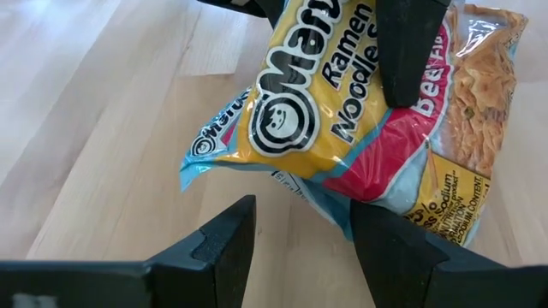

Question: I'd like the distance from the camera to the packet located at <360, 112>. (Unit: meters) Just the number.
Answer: 0.094

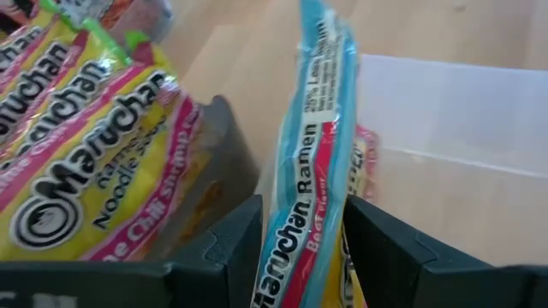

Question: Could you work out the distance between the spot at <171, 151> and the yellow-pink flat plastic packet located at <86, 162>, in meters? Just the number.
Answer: 0.046

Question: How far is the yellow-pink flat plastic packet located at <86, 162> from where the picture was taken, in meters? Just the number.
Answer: 0.123

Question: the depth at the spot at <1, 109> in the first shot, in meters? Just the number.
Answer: 0.227

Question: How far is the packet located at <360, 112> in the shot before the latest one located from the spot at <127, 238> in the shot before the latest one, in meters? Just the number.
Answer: 0.135

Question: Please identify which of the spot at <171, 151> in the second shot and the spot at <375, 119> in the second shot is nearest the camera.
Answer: spot at <171, 151> in the second shot

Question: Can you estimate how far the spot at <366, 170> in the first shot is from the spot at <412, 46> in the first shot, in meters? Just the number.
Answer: 0.044

